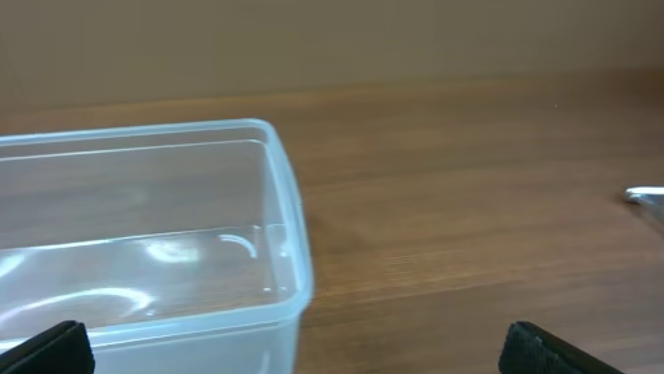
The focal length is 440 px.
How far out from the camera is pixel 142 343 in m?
0.188

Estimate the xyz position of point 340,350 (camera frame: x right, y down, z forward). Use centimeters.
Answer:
(0.5, 10.6, 28.3)

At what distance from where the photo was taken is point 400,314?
0.310m

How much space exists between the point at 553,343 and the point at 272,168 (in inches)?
8.82

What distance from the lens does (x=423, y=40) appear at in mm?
630

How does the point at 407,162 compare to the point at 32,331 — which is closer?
the point at 32,331

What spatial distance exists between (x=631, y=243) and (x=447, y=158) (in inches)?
7.09

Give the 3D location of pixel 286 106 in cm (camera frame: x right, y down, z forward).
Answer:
(-6.1, -10.7, 57.7)

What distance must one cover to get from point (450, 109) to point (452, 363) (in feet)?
1.254

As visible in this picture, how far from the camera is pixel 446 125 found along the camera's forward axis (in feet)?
1.805

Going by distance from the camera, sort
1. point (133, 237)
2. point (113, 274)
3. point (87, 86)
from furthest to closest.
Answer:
point (87, 86) > point (133, 237) > point (113, 274)

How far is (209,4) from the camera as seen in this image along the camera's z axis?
1.775 ft

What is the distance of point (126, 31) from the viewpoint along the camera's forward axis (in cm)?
53.5

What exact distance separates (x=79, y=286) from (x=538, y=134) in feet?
1.675

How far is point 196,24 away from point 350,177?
11.69 inches

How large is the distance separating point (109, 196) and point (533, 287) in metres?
0.333

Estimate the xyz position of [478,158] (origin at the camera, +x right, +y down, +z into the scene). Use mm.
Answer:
(158, -31, 487)

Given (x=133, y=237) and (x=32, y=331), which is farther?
(x=133, y=237)

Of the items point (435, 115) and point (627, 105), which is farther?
point (627, 105)

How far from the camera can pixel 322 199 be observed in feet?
1.367

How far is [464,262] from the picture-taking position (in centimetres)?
35.6

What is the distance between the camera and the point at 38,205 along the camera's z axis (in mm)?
320

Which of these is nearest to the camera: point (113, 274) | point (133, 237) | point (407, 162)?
point (113, 274)
